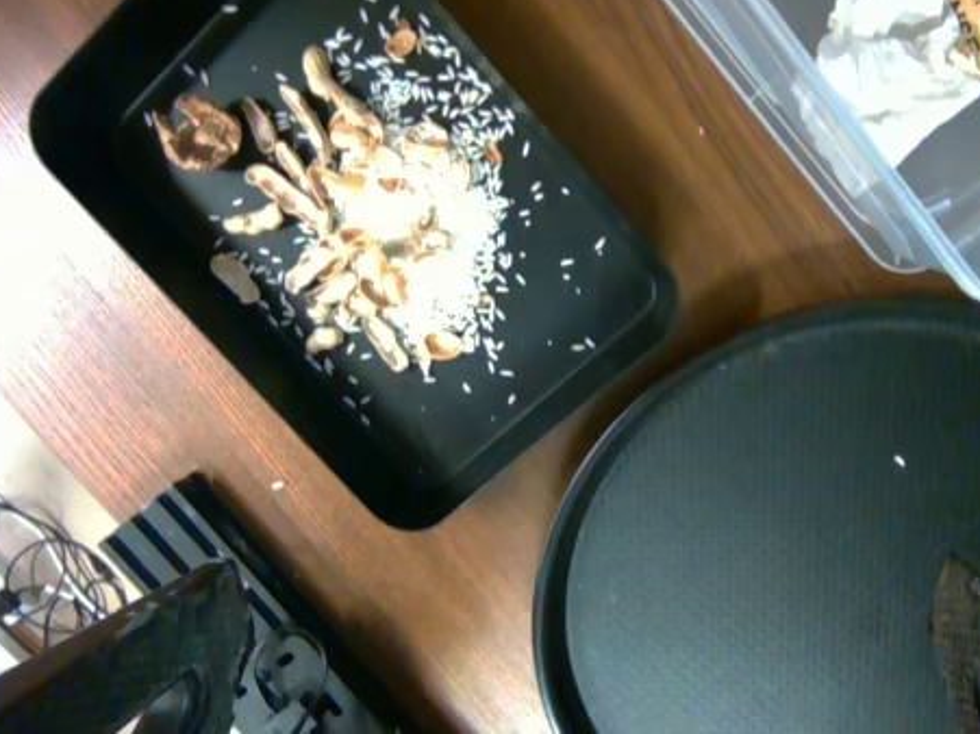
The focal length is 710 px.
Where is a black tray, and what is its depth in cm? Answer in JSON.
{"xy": [413, 444], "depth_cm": 38.0}
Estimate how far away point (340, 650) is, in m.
0.390
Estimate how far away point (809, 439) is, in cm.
36.6
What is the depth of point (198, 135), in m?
0.342
